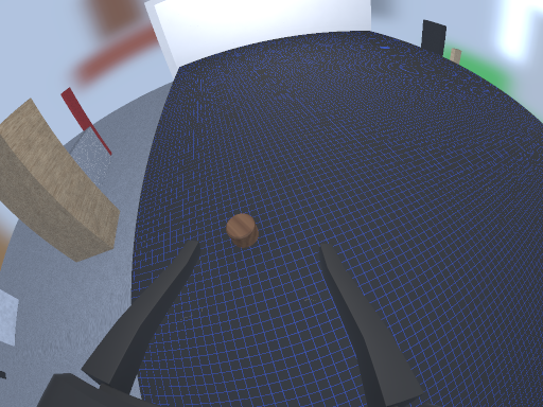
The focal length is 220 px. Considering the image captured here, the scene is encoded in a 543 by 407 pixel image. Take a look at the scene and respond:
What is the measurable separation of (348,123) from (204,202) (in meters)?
0.262

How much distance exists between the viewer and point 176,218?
26.8cm

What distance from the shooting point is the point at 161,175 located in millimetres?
333

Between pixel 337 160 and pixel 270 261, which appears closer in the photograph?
pixel 270 261

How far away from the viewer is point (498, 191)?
0.198 metres

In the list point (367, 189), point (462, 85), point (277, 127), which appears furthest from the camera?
point (462, 85)

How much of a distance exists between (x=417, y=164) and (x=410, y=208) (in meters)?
0.082

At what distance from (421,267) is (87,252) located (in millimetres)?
1870

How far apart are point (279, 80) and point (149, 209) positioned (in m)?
0.439

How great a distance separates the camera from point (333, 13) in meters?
0.866

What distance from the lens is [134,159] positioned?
1937 mm

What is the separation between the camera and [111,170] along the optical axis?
1.933 m

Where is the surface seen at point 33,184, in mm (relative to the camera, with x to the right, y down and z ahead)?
(-1315, -102, 676)

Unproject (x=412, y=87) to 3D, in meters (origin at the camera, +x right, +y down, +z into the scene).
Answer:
(0.346, -0.286, 0.405)

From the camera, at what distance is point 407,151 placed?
27.4 centimetres

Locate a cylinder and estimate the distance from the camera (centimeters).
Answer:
[242,230], 21.3 centimeters

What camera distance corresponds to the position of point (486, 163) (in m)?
0.232

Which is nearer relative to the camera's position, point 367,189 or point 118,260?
point 367,189
